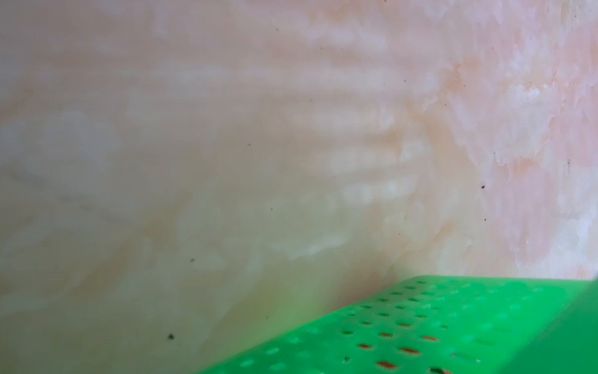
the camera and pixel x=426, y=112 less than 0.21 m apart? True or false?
True.
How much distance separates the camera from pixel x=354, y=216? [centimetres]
13.1 cm.
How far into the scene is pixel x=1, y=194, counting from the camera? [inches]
3.3 in.
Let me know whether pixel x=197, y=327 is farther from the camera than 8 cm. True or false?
True.
